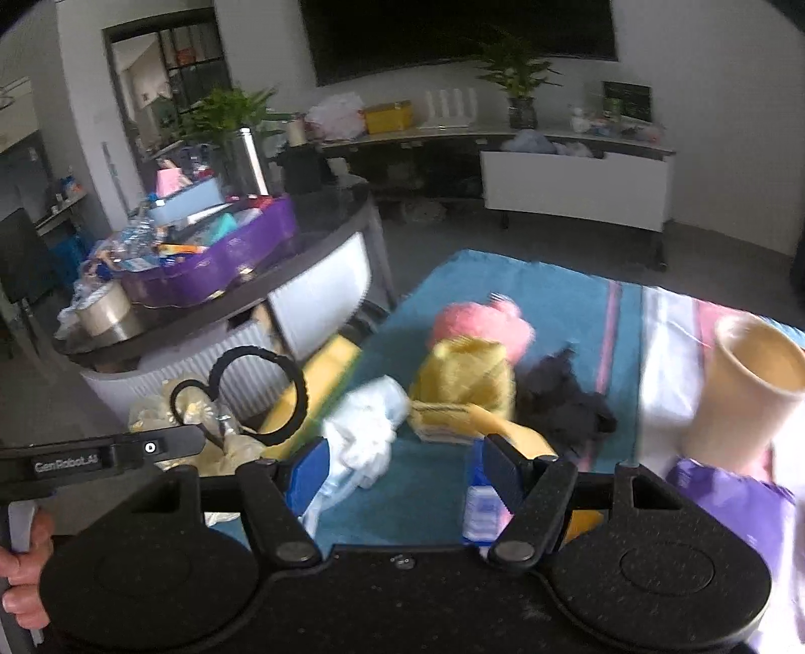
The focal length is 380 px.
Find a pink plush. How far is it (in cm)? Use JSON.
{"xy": [496, 321], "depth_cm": 30.1}
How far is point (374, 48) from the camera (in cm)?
118.5
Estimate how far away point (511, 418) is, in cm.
26.2
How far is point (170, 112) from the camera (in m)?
2.442
